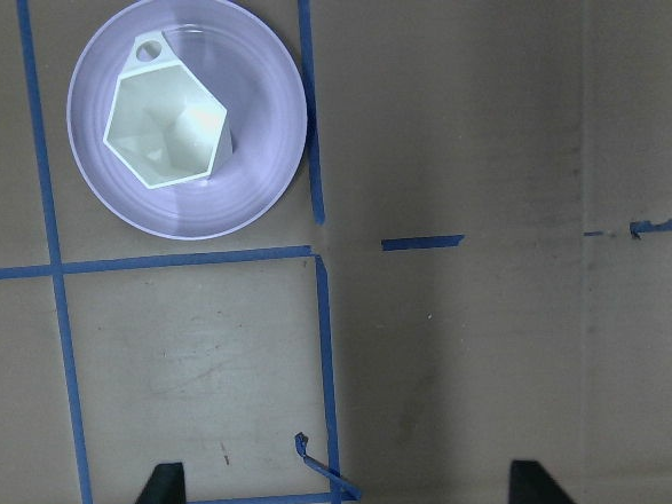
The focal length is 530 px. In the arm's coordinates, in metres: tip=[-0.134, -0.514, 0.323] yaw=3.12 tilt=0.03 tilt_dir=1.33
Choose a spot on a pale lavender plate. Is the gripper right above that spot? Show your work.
Pale lavender plate: pixel (226, 45)
Where the gripper would land: (324, 292)
Gap right in the image ≈ -0.084 m
Gap up in the image ≈ 0.214 m
Image right, in the arm's axes = (cos(yaw), sin(yaw)) = (cos(3.12), sin(3.12)) = (-1.000, 0.022)
Image up, in the arm's axes = (-sin(yaw), cos(yaw)) = (-0.022, -1.000)
Move = gap right · image right + gap up · image up = -0.084 · (-1.000, 0.022) + 0.214 · (-0.022, -1.000) = (0.079, -0.216) m
Target = tip + move = (-0.134, -0.514) + (0.079, -0.216) = (-0.055, -0.730) m
Distance to move = √(0.079² + (-0.216)²) = 0.230 m
Lined up (within 0.02 m)? 0.230 ≥ 0.02, so no
